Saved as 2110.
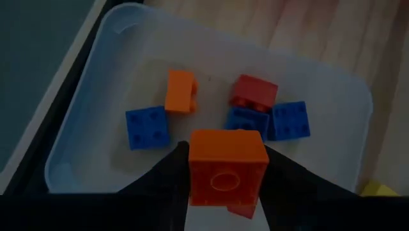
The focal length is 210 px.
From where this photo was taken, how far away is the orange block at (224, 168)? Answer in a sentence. I'd estimate 80 millimeters.
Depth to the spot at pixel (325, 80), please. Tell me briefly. Roughly 206 millimeters.
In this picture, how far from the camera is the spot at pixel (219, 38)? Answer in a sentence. Its depth is about 201 millimeters.
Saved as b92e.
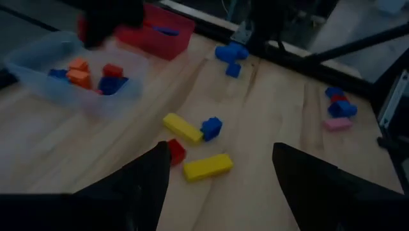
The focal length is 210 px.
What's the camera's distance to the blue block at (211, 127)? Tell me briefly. Maybe 347 millimeters.
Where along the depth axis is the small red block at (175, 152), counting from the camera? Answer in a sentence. I'd estimate 310 millimeters.
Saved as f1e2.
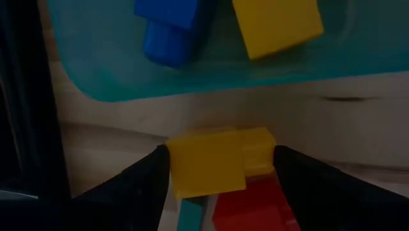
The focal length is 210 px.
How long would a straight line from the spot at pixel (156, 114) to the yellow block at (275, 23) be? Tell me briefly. About 95 millimeters.
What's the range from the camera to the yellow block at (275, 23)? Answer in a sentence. It's 83 millimeters away.
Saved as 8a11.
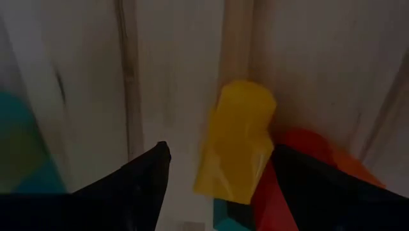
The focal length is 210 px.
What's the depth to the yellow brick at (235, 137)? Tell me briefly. Depth: 97 millimeters.
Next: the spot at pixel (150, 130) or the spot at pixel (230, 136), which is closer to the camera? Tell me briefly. Closer: the spot at pixel (230, 136)
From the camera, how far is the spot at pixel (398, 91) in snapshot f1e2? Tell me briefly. Roughly 107 millimeters.
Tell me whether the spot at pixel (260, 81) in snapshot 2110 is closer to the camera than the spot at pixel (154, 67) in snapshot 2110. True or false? true
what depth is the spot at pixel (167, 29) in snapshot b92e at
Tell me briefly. Depth: 557 millimeters.
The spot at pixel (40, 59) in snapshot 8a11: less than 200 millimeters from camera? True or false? true
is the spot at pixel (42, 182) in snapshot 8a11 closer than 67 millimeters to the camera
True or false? false
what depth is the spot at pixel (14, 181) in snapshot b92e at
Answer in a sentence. It's roughly 257 millimeters from the lens.
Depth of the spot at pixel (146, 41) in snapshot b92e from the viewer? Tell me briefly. Approximately 498 millimeters.
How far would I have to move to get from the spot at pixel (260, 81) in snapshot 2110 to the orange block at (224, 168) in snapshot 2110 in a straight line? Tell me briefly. Close to 104 millimeters.
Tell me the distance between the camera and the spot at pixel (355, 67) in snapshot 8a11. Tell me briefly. Estimated at 107 millimeters.
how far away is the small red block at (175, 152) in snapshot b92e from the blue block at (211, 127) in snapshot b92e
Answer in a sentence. It comes to 74 millimeters.
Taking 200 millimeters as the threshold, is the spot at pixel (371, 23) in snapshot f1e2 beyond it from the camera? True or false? false
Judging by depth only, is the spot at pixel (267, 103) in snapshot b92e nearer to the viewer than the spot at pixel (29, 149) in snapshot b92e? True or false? false
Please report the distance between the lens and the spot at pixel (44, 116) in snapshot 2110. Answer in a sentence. That's 170 millimeters.
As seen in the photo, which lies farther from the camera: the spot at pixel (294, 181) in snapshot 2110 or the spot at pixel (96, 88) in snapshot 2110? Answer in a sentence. I think the spot at pixel (96, 88) in snapshot 2110.
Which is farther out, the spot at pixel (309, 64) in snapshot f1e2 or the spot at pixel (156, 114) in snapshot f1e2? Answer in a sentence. It would be the spot at pixel (156, 114) in snapshot f1e2.
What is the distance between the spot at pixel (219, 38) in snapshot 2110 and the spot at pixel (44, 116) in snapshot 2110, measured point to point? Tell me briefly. Best guess: 168 millimeters.
